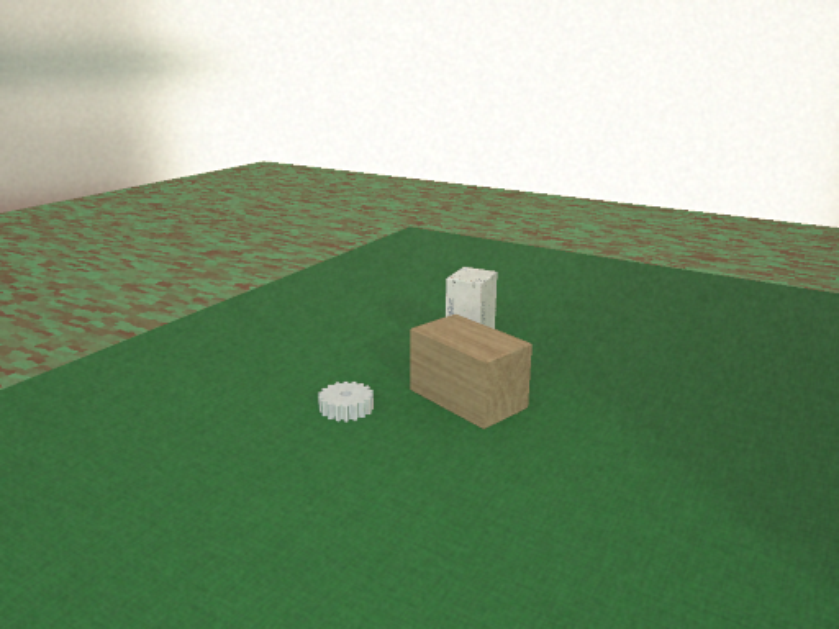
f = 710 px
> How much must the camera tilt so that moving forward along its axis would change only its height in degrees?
Approx. 69 deg
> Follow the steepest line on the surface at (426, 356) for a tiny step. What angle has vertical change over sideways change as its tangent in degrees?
Approx. 90 deg
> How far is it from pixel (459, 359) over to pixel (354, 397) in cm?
Approx. 8.6 cm
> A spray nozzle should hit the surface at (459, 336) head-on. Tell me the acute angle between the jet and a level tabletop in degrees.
Approx. 90 deg
